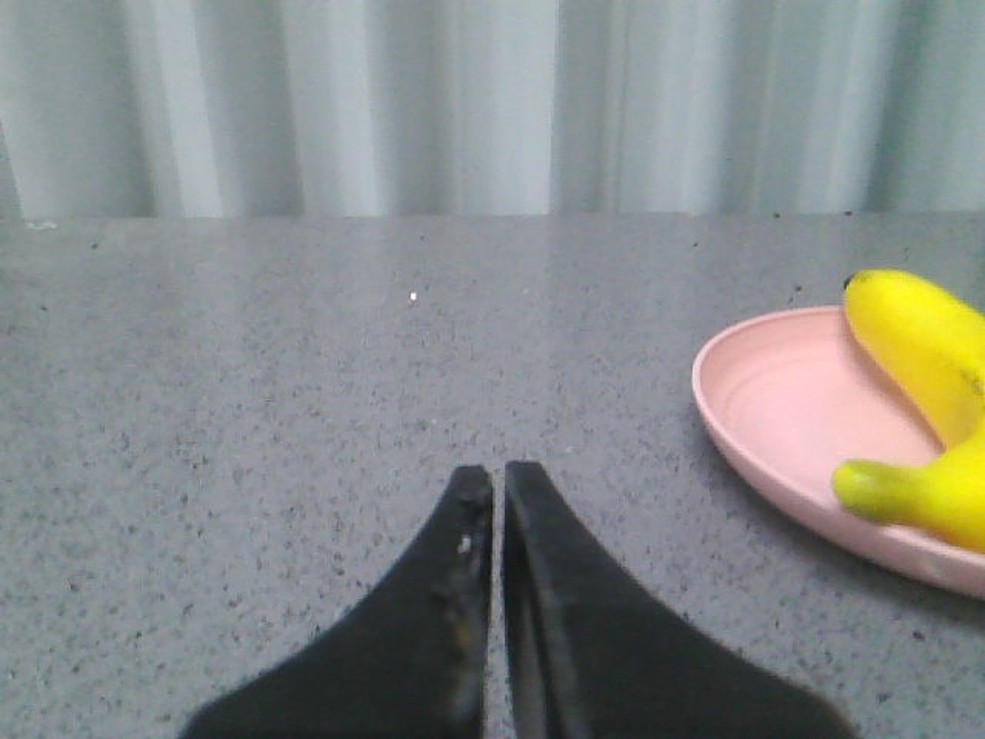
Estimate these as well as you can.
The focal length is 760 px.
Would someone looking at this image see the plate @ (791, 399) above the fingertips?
yes
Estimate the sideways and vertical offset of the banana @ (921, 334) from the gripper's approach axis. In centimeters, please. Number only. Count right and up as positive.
(+18.4, -4.0)
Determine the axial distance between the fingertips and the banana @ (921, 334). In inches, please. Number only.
8.0
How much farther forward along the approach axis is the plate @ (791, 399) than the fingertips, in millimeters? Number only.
224
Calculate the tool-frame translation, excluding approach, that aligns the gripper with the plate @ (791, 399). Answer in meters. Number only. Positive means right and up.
(+0.142, -0.079)
